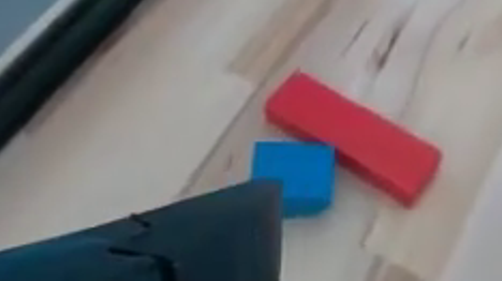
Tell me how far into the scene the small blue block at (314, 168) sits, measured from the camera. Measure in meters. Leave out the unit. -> 0.332
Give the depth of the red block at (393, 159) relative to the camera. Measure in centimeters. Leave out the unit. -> 34.2
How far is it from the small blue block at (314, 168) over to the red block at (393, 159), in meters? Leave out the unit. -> 0.040
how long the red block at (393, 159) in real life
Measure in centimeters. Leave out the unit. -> 9.1
